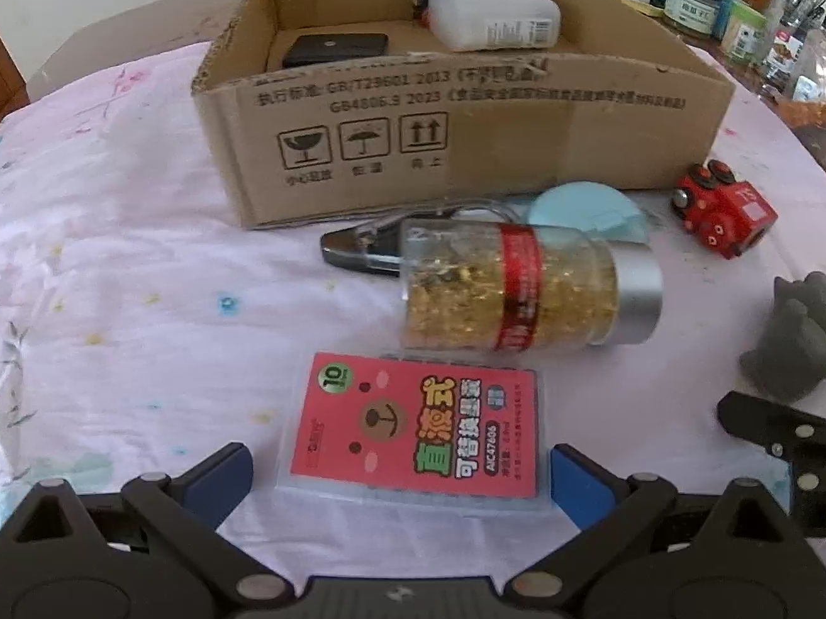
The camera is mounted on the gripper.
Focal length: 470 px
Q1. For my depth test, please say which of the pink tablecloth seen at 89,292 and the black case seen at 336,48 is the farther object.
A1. the black case

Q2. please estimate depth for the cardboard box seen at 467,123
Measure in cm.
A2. about 17.2 cm

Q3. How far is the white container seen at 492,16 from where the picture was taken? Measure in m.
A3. about 0.258 m

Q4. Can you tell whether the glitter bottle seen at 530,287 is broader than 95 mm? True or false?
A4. false

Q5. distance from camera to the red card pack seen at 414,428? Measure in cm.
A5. about 14.5 cm

